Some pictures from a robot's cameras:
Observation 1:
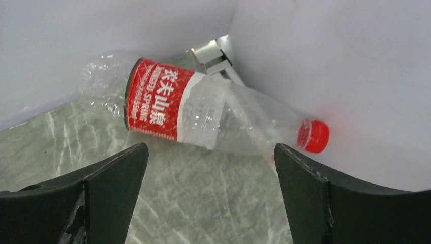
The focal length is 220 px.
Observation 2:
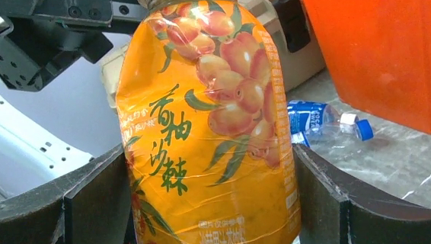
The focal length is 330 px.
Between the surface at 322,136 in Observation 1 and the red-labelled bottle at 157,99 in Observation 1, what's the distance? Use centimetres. Approx. 15.5 centimetres
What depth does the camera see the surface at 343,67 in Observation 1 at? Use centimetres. Approx. 17.2 centimetres
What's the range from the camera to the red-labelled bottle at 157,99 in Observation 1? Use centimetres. Approx. 18.1 centimetres
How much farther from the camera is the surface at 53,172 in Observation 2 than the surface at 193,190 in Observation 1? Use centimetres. 25.0 centimetres
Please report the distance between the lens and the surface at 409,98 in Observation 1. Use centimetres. Approx. 14.3 centimetres
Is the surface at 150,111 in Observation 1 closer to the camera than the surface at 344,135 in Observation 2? Yes
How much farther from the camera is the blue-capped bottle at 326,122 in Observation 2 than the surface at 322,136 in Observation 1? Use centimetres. 30.8 centimetres
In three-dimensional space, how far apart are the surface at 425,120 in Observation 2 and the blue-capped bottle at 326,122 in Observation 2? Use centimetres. Approx. 13.8 centimetres
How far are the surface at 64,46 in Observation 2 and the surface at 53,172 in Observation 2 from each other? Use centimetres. Approx. 25.4 centimetres
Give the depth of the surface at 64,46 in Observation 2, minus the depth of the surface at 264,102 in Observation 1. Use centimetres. 5.8 centimetres
